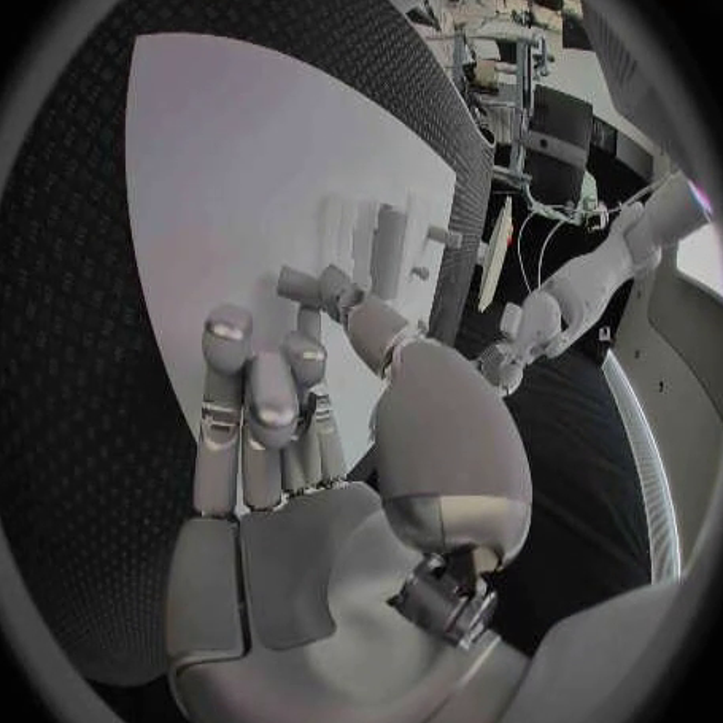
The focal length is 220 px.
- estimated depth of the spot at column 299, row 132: 9.3 cm
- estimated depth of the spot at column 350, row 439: 29.4 cm
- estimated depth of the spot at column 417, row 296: 29.4 cm
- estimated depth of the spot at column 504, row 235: 120.9 cm
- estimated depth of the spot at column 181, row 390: 9.3 cm
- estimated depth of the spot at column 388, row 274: 16.6 cm
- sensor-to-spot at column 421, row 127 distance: 17.7 cm
